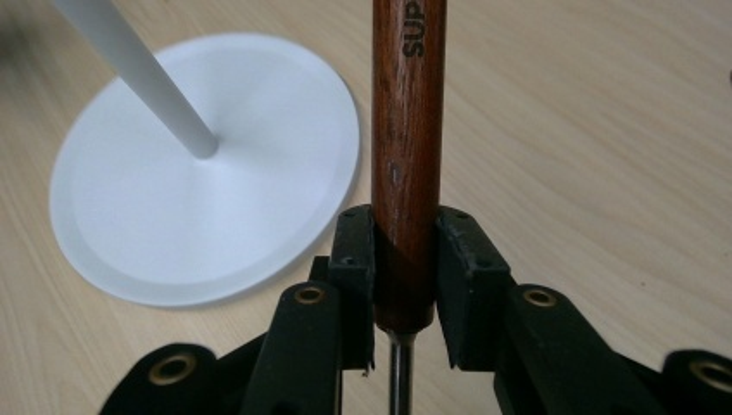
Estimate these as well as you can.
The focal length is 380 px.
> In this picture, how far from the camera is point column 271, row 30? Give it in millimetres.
310 mm
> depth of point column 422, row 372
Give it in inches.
7.7 in
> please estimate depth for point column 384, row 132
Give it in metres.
0.076 m
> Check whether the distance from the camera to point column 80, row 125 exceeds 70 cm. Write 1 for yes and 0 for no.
0
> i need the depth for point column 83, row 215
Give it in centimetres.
24.0 cm
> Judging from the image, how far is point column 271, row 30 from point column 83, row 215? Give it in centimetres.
19.7 cm
